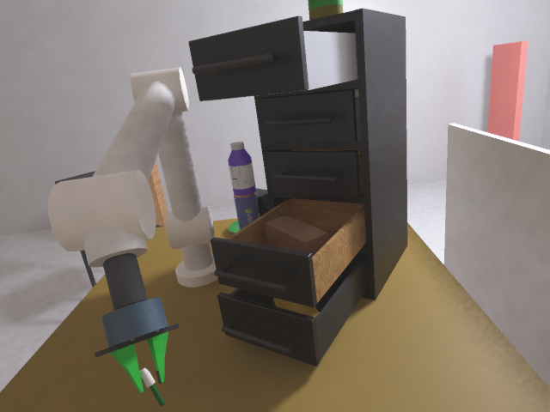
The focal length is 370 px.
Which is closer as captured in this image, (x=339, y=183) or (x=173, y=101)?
(x=339, y=183)

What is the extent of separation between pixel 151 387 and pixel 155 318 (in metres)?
0.085

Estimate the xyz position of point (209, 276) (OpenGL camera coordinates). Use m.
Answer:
(-0.171, -0.184, -0.954)

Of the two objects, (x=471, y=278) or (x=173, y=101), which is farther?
(x=471, y=278)

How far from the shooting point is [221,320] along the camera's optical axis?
0.810 m

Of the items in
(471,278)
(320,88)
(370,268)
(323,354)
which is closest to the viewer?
(323,354)

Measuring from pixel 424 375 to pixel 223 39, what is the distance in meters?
0.623

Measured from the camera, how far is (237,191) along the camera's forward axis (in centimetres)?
83.8

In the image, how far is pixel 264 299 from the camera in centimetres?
82.8

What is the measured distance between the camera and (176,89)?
813 mm

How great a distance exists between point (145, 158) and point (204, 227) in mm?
354

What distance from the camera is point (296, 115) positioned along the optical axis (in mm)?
739

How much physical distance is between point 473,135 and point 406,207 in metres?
0.364

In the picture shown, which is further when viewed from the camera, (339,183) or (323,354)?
(339,183)

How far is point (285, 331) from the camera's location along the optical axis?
2.092ft

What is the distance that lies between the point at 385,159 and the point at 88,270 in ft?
7.353

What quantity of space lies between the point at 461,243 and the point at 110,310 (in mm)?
1134

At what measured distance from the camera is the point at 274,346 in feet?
2.014

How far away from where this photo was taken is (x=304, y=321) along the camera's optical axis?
604mm

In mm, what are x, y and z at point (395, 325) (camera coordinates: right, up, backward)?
(237, -236, -722)

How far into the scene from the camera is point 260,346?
689 millimetres

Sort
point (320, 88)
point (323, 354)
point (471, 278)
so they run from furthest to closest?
point (471, 278)
point (320, 88)
point (323, 354)

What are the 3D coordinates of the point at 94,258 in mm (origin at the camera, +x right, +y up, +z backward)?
(-229, -67, -468)
